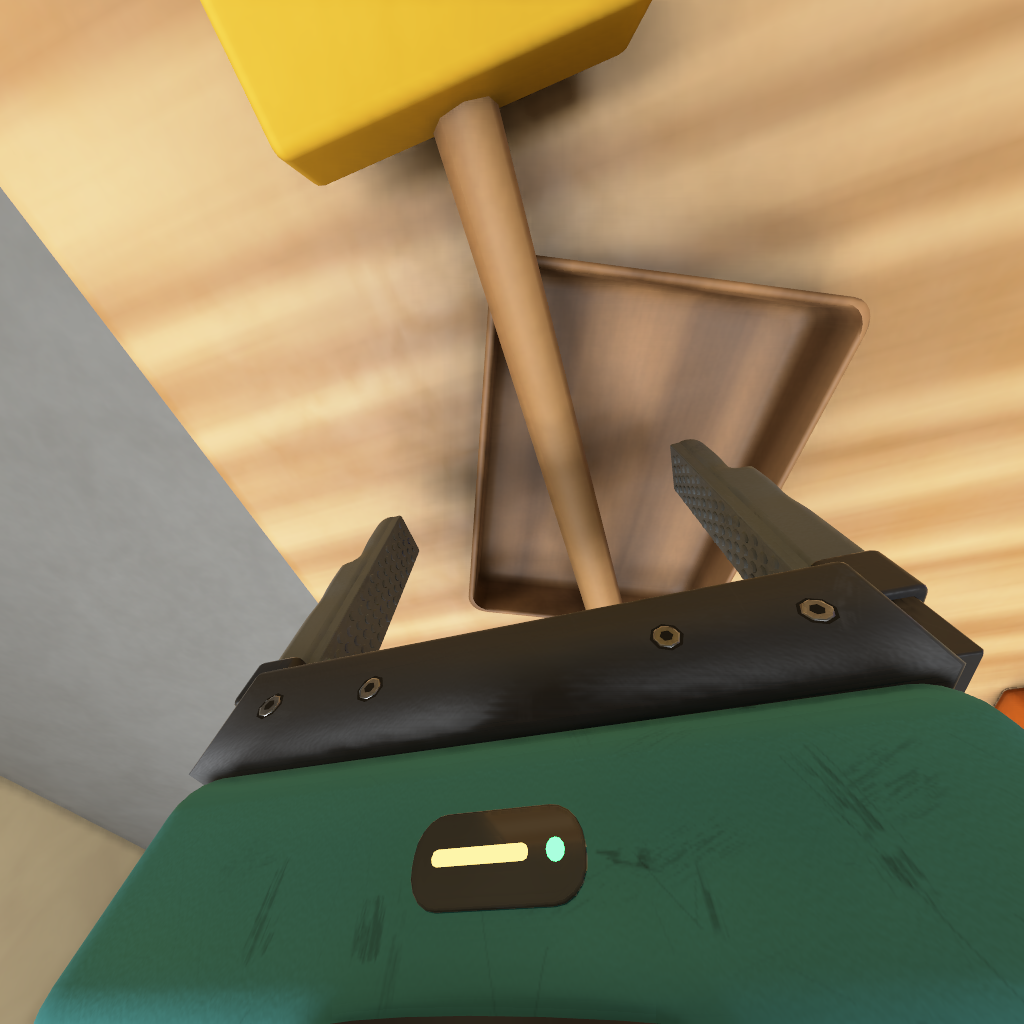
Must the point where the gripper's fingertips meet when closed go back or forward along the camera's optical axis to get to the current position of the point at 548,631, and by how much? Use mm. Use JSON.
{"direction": "back", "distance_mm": 89}

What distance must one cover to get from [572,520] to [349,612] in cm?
8.6

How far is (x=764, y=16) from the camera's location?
111 millimetres

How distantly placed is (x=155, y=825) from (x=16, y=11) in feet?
11.917

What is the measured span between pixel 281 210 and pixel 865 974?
21.5cm

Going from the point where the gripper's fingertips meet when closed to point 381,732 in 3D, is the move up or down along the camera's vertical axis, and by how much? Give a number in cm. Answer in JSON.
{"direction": "down", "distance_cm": 3.8}

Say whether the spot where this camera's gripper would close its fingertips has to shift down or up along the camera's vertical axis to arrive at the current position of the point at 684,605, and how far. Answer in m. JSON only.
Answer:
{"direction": "down", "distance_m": 0.019}

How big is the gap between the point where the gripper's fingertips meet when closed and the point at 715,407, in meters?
0.095

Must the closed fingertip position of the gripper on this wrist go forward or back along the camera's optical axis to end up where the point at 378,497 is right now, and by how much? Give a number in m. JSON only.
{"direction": "forward", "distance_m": 0.046}

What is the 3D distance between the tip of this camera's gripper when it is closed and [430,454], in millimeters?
64

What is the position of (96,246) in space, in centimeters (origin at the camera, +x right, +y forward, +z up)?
(-16.3, 14.5, 10.4)

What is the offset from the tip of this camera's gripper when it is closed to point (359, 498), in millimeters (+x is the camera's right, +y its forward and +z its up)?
(-91, 47, 3)

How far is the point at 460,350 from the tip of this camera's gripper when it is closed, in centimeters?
7.3

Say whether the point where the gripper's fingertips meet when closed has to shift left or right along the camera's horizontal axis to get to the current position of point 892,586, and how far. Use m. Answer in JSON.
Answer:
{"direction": "right", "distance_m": 0.057}

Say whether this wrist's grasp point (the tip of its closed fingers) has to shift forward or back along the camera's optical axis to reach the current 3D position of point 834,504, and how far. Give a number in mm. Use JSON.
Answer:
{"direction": "forward", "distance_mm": 40}

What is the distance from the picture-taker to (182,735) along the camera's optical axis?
1.728 meters

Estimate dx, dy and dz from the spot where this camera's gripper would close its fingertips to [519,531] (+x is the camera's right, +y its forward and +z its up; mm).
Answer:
(-5, 51, -15)

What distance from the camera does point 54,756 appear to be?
186.5 centimetres

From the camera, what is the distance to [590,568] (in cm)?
15.9

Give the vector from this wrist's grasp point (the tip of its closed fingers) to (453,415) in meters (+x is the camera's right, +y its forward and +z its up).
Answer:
(-0.036, 0.022, 0.042)
